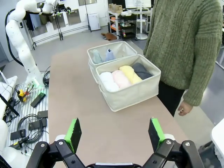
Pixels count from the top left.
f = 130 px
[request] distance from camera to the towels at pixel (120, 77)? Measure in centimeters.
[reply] 66.2cm
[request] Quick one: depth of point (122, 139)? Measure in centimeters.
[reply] 50.9cm
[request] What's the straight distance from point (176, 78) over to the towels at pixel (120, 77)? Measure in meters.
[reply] 0.287m
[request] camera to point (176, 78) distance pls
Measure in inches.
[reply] 22.5in
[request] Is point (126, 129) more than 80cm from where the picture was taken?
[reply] No
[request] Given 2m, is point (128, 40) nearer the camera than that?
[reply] No
